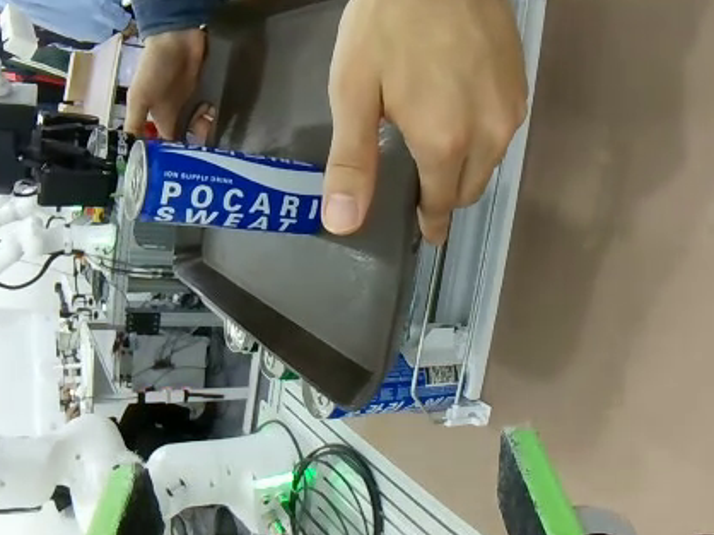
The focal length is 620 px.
Of the surface at [632, 141] and the surface at [253, 506], nearest the camera position is the surface at [632, 141].
Between the surface at [598, 96] and the surface at [680, 41], the object deeper in the scene is the surface at [598, 96].
The surface at [407, 344] lies at roughly 50.2cm from the camera.
Seen from the camera, the surface at [450, 279] lies at a depth of 53.2cm.
